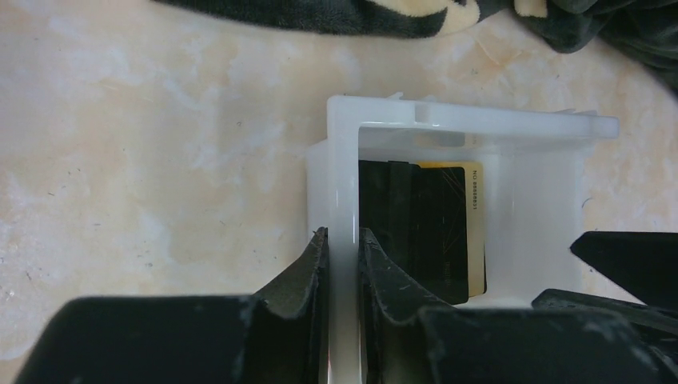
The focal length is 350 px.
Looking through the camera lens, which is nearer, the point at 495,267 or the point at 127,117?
the point at 127,117

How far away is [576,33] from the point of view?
0.819ft

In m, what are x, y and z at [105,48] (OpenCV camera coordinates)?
(-0.108, -0.065, 0.154)

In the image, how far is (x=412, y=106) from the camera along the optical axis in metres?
0.130

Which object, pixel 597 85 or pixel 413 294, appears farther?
pixel 597 85

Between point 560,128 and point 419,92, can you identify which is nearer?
point 560,128

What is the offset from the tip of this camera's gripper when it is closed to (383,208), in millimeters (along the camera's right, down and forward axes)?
(21, -10, 42)

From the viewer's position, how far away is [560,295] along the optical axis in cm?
13.3

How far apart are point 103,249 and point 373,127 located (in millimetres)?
133

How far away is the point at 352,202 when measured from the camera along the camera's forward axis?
0.123 meters

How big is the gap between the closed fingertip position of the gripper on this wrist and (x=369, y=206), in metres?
0.042

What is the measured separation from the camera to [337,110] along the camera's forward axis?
0.121m

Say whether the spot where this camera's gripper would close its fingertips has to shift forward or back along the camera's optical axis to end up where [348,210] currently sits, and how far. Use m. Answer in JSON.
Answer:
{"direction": "back", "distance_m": 0.027}

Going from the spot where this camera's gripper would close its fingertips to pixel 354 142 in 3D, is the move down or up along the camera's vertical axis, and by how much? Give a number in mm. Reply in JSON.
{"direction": "up", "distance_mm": 37}

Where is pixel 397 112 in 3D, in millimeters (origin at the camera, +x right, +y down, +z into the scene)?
(20, -29, 128)

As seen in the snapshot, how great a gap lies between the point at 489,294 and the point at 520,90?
0.152m

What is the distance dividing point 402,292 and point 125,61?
16.0 centimetres

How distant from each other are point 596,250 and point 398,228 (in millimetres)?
96

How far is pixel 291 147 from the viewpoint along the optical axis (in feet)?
0.620

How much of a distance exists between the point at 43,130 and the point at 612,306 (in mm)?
234

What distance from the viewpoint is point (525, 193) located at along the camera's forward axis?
0.228m

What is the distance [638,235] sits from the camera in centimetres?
15.1

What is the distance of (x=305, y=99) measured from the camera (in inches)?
7.53

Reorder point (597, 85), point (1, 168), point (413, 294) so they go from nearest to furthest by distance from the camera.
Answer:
point (413, 294), point (1, 168), point (597, 85)

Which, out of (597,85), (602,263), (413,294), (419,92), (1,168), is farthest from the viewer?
(597,85)

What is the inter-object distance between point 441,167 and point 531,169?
0.212ft

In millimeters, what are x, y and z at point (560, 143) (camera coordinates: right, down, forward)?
(114, -26, 181)
